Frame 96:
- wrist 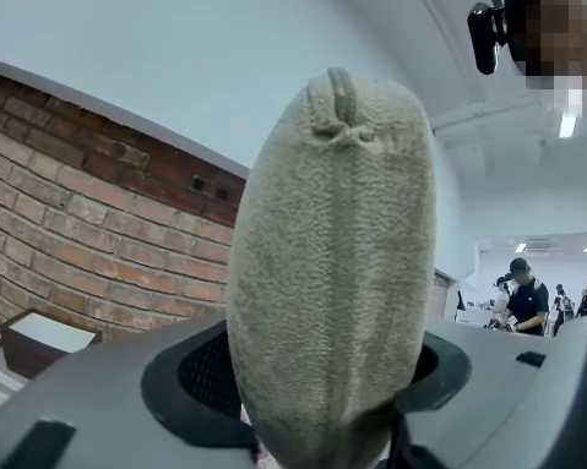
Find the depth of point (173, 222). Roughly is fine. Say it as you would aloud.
Forty-seven centimetres
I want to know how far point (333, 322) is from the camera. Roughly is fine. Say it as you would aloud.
Six centimetres
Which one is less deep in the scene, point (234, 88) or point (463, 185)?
Point (234, 88)
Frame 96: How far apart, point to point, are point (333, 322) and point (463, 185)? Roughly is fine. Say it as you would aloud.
Three hundred six centimetres
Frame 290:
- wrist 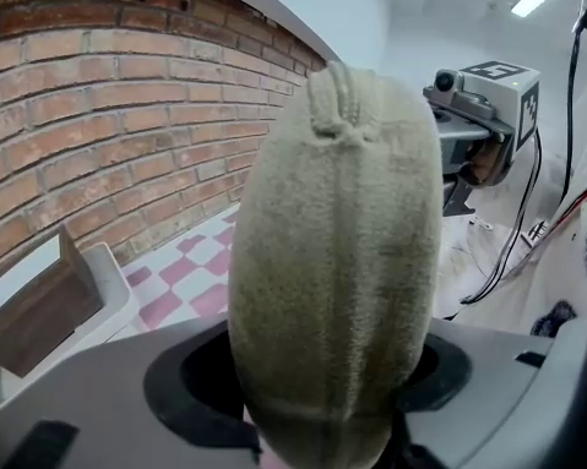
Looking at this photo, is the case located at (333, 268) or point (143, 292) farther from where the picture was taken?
Point (143, 292)
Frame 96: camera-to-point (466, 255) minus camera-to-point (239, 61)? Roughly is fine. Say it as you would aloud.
One hundred fifty-five centimetres
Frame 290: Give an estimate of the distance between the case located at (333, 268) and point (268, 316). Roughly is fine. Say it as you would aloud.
Three centimetres
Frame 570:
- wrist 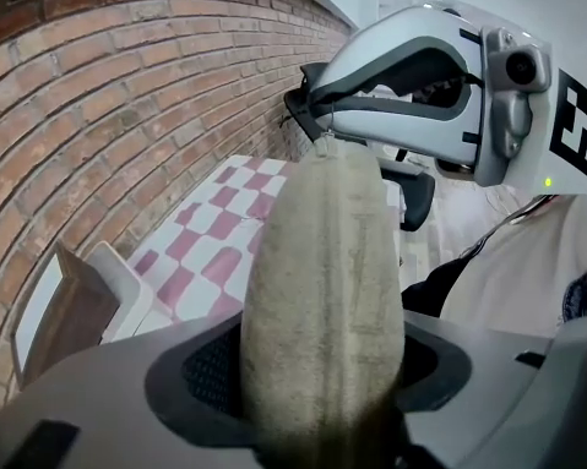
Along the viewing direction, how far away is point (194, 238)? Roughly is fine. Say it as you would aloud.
Forty-three centimetres
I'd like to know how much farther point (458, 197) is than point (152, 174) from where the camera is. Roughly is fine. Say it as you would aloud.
Ninety-five centimetres
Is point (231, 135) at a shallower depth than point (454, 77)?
No
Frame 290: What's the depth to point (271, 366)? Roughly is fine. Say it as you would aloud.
Seven centimetres
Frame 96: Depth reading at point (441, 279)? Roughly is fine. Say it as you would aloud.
One hundred seventy-six centimetres
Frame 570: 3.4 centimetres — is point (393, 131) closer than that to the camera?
No
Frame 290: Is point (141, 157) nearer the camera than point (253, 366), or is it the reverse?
Point (253, 366)
